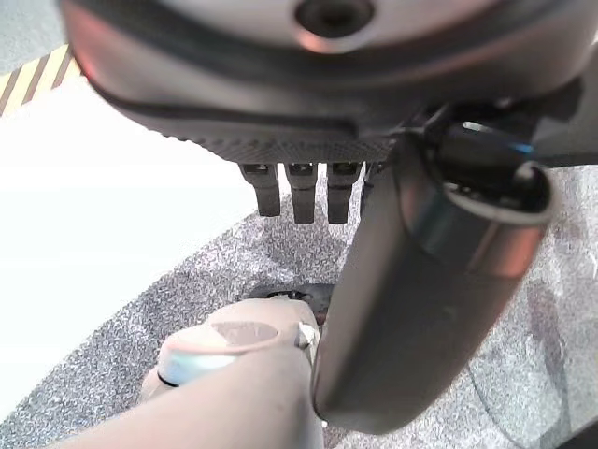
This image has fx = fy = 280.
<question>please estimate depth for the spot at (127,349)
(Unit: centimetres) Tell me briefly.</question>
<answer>The spot at (127,349) appears at a camera distance of 45.1 centimetres.</answer>
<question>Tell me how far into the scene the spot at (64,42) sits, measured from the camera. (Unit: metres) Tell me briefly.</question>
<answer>The spot at (64,42) sits 0.513 metres from the camera.</answer>
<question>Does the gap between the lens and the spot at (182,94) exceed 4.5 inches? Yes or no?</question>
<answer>no</answer>
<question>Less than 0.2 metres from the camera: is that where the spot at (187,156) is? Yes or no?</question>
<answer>no</answer>
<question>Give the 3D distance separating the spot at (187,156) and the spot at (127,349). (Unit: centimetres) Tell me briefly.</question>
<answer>The spot at (127,349) lies at a distance from the spot at (187,156) of about 33.1 centimetres.</answer>
